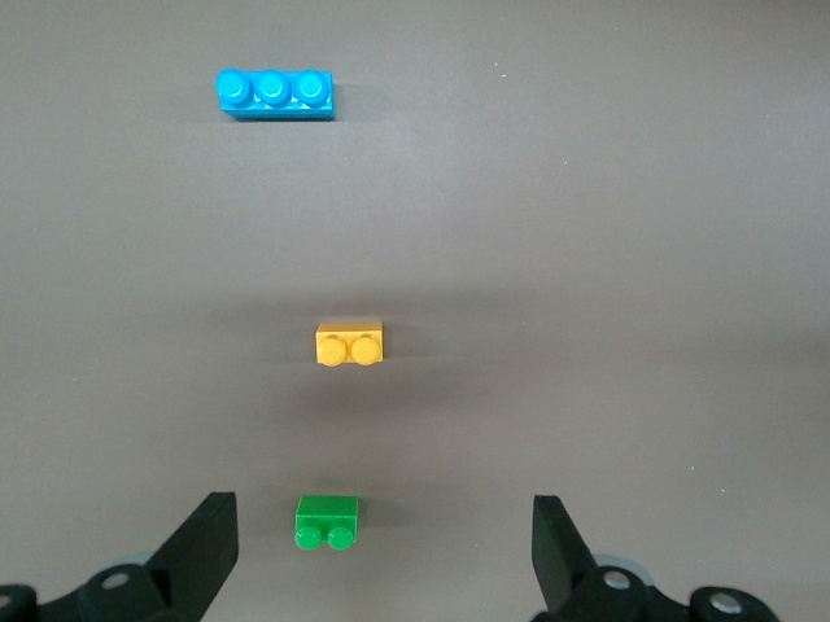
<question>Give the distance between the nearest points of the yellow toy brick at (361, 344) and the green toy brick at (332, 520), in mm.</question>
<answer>About 164 millimetres</answer>
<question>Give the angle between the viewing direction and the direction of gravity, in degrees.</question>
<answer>About 13°</answer>
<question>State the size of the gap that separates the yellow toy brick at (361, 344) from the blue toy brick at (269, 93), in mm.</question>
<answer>About 188 millimetres</answer>
